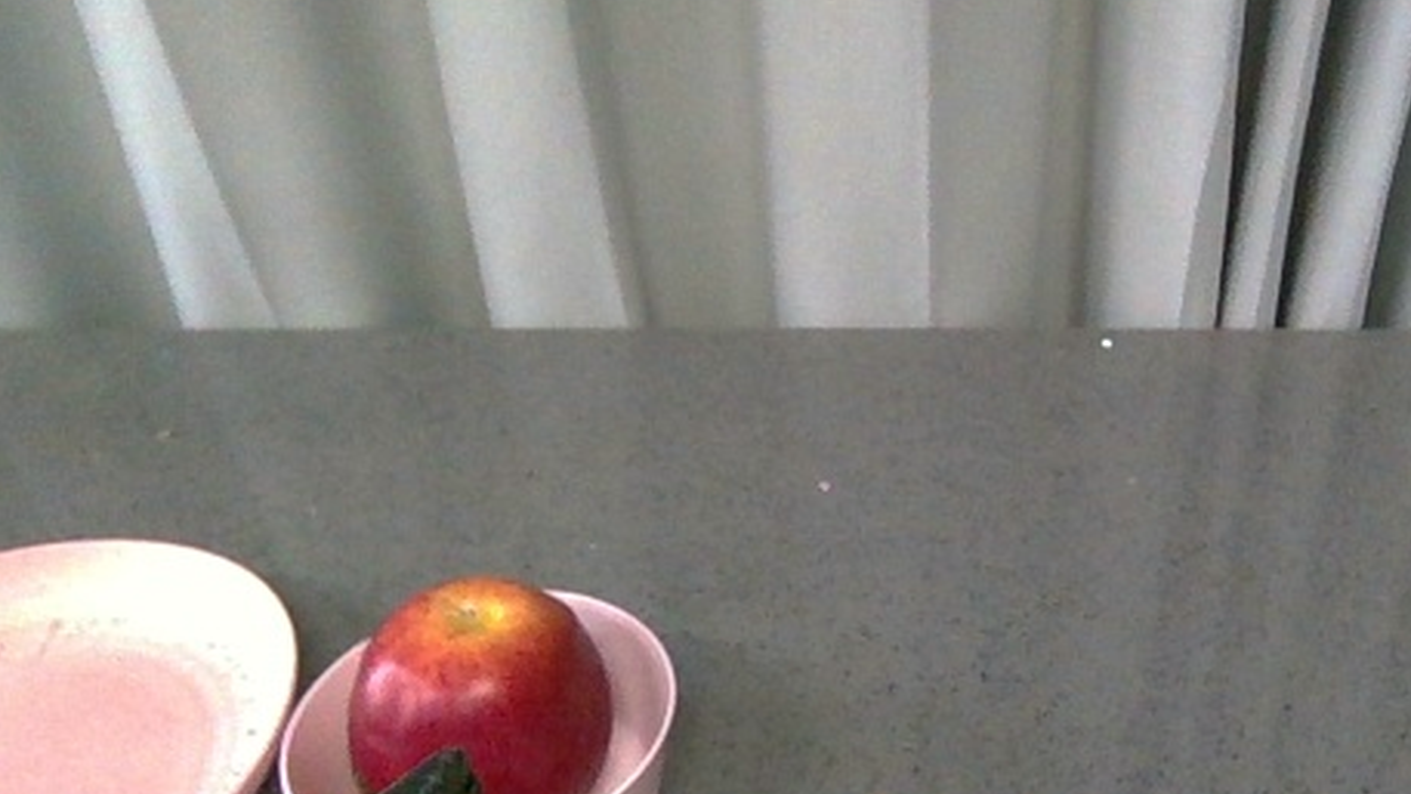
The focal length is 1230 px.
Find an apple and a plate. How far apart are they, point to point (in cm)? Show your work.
Apple: at (486, 665), depth ≈ 35.5 cm
Plate: at (94, 687), depth ≈ 45.5 cm
Offset across the image ≈ 18.1 cm
Depth offset = 45.5 - 35.5 = 10.0 cm
Straight-line distance = sqrt(offset across the image^2 + depth offset^2) = sqrt(18.1^2 + 10.0^2) = 20.7 cm
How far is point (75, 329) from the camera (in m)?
0.763
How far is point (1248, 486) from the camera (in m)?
0.579
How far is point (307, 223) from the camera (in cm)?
70.6
